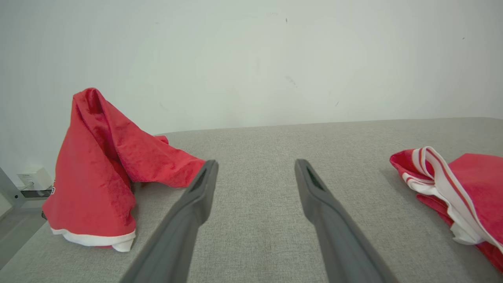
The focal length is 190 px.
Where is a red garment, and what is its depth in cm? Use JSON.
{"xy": [112, 155], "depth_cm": 24.3}
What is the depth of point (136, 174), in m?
0.246
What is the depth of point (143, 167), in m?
0.247
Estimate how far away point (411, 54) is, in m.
0.575
